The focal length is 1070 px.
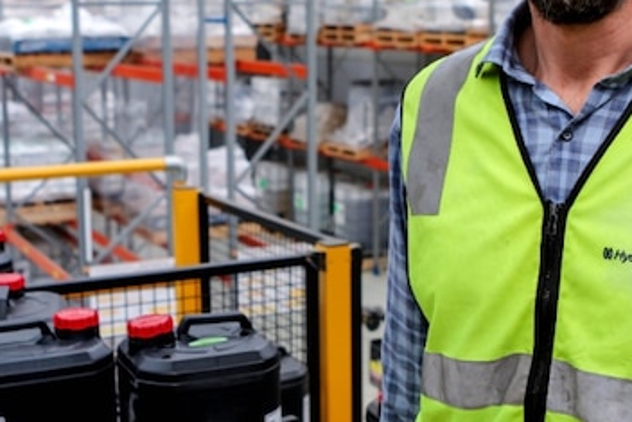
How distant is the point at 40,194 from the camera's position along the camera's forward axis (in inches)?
304

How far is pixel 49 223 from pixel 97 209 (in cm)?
61

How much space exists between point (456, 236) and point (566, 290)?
16 centimetres

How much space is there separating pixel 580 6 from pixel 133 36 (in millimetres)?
6239

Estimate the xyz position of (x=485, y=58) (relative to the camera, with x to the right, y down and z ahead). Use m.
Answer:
(0.23, -0.21, 1.46)

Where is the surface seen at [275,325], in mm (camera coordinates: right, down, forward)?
(-121, 338, 3177)

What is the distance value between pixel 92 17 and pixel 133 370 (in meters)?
6.44

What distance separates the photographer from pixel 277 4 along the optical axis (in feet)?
35.9

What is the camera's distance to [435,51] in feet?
31.8

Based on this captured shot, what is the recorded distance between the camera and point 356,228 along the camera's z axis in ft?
37.5

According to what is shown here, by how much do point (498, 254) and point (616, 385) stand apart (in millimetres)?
208

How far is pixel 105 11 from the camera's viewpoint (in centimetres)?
823

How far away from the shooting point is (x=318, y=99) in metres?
12.6

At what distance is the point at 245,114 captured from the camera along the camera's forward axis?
11.9 m

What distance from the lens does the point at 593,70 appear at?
142cm

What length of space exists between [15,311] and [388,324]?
1.04 metres

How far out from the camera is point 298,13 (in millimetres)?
10759

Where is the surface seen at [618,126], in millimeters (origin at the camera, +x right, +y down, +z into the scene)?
(370, -104, 1329)
